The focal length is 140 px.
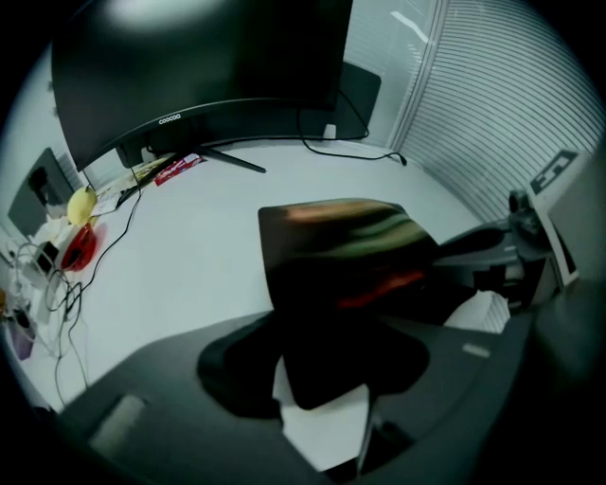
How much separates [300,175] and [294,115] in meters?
0.25

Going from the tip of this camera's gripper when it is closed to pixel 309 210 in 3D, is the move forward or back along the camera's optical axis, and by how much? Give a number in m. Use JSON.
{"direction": "forward", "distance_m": 0.052}

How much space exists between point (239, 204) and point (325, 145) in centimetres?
30.9

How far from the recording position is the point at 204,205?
149 mm

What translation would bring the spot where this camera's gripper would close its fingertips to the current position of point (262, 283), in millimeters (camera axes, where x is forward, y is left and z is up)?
(3, 44, 19)

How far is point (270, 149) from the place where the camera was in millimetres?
271

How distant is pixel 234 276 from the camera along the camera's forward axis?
0.11 m

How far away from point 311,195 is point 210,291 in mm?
163

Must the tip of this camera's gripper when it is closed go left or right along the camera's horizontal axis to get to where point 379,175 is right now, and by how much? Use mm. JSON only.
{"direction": "right", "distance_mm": 156}

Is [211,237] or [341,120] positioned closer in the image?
[211,237]

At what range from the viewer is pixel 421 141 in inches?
17.27

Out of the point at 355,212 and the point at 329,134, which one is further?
the point at 329,134

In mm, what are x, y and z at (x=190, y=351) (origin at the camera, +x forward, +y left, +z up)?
(70, 82, -79)

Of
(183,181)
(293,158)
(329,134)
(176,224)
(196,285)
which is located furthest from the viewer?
(329,134)

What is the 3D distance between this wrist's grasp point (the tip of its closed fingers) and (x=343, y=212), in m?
0.10

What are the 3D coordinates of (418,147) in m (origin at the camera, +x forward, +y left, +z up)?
(0.459, -0.490, 0.412)

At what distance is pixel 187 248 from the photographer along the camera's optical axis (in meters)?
0.12

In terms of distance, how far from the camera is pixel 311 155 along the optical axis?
280mm

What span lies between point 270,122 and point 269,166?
0.20 meters

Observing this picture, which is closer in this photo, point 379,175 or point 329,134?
point 379,175

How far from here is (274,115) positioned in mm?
291

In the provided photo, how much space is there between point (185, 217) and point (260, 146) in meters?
0.24

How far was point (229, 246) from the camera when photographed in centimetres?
12.5

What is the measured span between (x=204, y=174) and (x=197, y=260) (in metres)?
0.16

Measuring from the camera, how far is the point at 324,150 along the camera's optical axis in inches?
12.45

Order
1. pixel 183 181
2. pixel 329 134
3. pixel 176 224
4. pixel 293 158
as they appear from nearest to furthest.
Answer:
pixel 176 224 → pixel 183 181 → pixel 293 158 → pixel 329 134

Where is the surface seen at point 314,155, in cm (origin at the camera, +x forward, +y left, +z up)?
(28.2, -1.8, 18.6)
